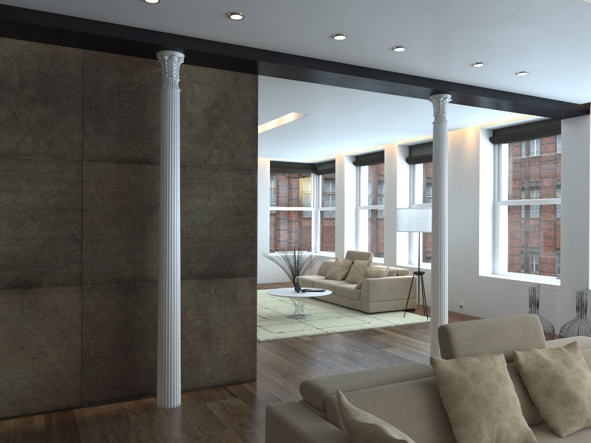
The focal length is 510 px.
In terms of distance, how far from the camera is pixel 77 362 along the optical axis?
4.12 m

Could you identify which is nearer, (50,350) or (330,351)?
(50,350)

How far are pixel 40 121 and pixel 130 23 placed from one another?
1.04m

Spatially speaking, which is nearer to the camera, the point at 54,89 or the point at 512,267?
the point at 54,89

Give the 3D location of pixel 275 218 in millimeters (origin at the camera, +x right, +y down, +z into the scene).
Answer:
(-497, -65, 12787)

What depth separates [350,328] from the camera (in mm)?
7142

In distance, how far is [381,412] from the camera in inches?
97.4

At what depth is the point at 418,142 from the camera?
9600 mm

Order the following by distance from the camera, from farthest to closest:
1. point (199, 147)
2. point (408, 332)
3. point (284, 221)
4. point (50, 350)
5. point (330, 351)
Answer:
point (284, 221) > point (408, 332) > point (330, 351) > point (199, 147) > point (50, 350)

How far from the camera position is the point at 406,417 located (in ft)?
8.23

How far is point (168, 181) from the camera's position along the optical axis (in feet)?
13.6

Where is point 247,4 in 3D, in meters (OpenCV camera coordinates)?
(-0.32, -1.48, 3.49)

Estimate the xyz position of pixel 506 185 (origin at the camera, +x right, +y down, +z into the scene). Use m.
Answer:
(3.32, -0.57, 8.07)

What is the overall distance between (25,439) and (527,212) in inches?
274

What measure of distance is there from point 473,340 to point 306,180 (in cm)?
1048

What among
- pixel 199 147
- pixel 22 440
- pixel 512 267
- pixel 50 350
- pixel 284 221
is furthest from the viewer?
pixel 284 221

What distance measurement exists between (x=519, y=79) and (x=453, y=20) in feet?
6.40

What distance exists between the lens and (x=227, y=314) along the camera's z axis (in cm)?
471

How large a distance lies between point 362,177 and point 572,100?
5.72m

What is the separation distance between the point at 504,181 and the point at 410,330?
2.90 m

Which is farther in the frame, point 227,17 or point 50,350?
point 50,350

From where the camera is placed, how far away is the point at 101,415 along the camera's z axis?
13.1 ft

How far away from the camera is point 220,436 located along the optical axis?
3.61 meters
